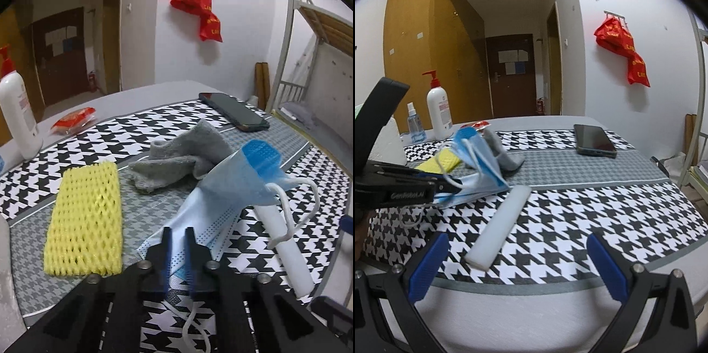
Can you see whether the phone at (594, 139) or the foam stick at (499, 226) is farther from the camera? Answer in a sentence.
Between the foam stick at (499, 226) and the phone at (594, 139), the one that lies farther from the camera is the phone.
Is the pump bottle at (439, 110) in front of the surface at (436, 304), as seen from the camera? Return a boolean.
false
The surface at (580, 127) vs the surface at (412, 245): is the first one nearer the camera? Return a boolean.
false
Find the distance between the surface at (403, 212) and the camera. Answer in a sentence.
In camera coordinates, the surface at (403, 212) has a depth of 6.6 in.
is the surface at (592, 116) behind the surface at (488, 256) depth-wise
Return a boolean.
true
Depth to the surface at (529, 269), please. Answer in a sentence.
The surface at (529, 269) has a depth from the camera of 4.6 in.
